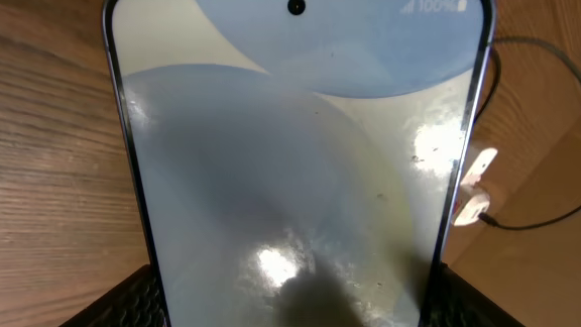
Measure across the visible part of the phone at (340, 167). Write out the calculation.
Real size ~ 7.5 cm
Edges: (131, 167), (459, 167)
Size in the image = 459 - 131 = 328 px
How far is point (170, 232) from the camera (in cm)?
8.1
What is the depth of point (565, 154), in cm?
68.3
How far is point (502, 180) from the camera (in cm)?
62.5
